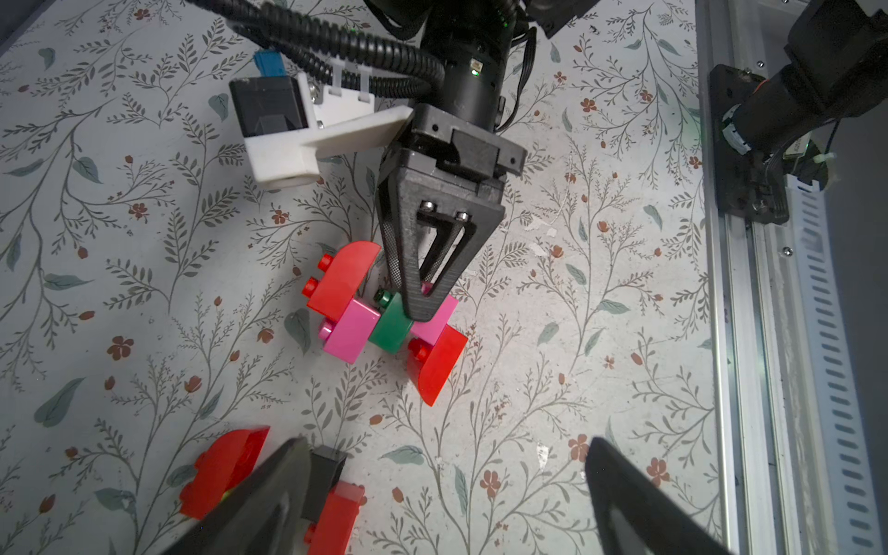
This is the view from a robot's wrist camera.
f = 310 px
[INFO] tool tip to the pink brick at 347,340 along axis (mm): 86
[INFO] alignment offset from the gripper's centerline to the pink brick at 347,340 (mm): left: 57, then down: 27
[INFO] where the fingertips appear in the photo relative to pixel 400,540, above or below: above
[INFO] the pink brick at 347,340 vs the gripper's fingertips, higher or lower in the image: higher
